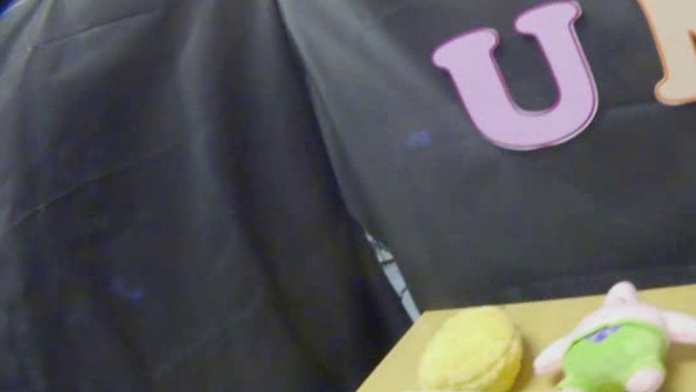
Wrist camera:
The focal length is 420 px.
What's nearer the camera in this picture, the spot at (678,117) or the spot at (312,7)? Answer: spot at (678,117)
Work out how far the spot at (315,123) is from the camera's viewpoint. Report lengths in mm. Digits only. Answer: 1082
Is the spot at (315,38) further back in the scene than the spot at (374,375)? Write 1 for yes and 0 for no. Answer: 1
